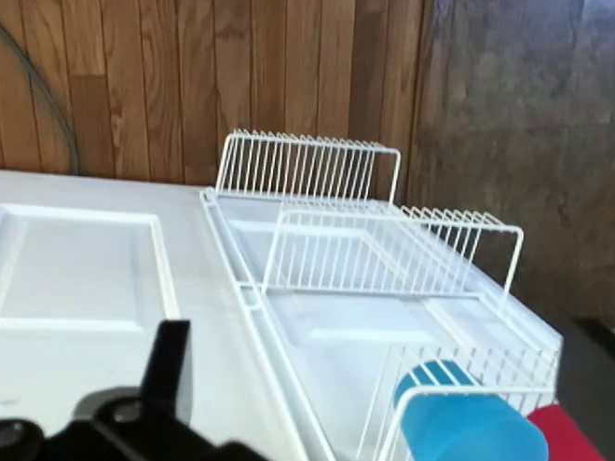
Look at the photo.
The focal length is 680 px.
Q1. what is the distance from camera to the surface at 605,27 minus the distance to the surface at 457,300
A1. 0.400 m

Q2. How much distance separates the camera from the surface at 520,178?
A2. 1.299 m

Q3. Tell me the distance between the camera and the surface at 345,84.
A3. 1.167 m

Q4. Which object lies further away from the lens, the surface at 591,87 or the surface at 3,143?
A4. the surface at 591,87

Q5. Quick one: depth of the surface at 211,217?
A5. 1.016 m

